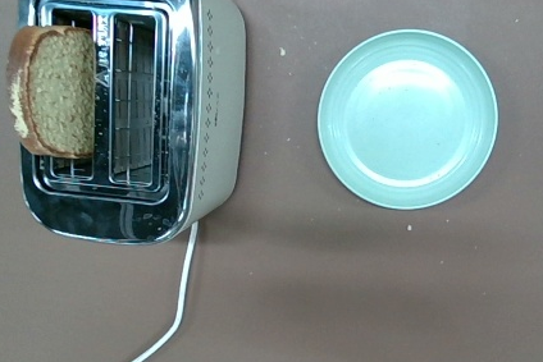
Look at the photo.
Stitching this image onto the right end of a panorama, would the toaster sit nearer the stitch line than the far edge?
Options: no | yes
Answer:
yes
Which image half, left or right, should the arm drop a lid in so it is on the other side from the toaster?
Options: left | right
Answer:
right
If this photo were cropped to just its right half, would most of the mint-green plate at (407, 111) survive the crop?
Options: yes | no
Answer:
yes
